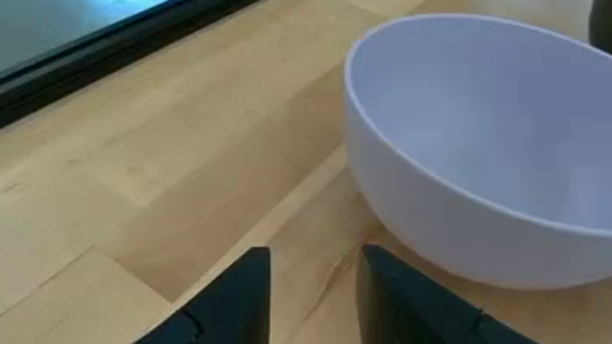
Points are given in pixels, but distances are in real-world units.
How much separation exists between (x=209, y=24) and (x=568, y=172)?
262 millimetres

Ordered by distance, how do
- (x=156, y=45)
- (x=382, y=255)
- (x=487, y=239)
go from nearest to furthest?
1. (x=382, y=255)
2. (x=487, y=239)
3. (x=156, y=45)

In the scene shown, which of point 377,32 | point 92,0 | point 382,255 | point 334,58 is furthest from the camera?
point 92,0

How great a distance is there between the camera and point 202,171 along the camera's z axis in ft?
0.886

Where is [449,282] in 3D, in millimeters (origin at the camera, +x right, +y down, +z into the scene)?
(65, 51, 241)

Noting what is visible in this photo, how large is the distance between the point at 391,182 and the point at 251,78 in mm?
177

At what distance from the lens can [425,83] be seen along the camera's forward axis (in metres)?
0.284

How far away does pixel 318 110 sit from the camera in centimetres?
32.5

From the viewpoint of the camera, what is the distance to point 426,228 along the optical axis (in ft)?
0.629

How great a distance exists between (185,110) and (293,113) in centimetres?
6.6

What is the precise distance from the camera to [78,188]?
0.247m

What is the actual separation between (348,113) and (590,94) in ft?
0.460

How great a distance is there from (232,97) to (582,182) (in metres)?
0.199

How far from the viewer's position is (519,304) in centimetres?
23.8

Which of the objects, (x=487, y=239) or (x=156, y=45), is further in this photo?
(x=156, y=45)

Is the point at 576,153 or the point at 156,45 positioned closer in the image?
the point at 576,153

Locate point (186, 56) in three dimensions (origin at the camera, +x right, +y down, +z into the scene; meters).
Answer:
(-0.083, -0.079, 0.351)

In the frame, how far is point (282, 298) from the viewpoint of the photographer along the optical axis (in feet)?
0.721

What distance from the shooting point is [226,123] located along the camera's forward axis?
0.302 m

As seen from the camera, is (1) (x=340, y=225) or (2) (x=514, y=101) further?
(2) (x=514, y=101)

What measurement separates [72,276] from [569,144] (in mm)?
251

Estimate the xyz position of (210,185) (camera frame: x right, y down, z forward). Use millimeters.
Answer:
(-50, 7, 263)

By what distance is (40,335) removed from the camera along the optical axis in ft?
0.623
